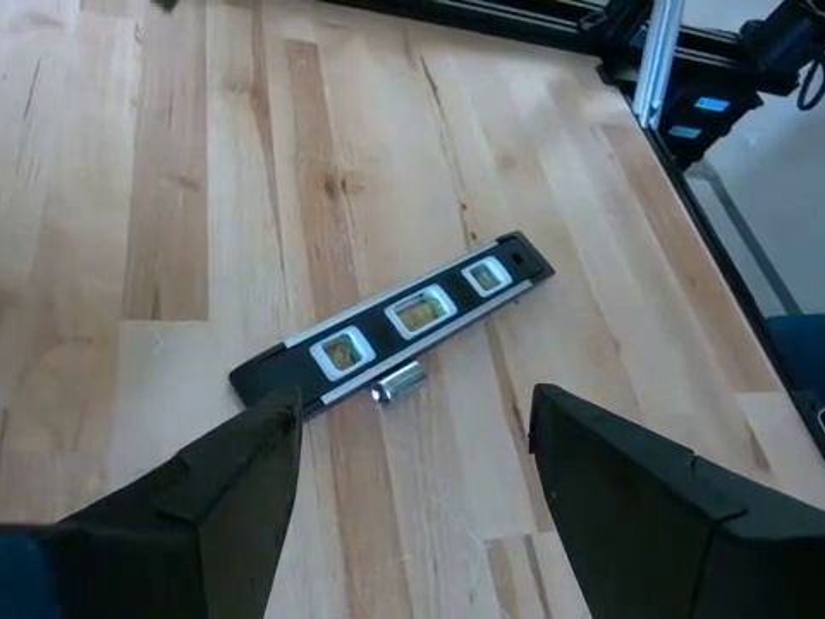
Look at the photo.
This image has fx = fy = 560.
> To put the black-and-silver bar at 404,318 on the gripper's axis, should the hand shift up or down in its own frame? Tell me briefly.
Move down.
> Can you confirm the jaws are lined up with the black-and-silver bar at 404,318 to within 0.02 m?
No
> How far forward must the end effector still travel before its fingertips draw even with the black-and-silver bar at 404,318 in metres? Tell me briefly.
Roughly 0.204 m ahead of the tips.
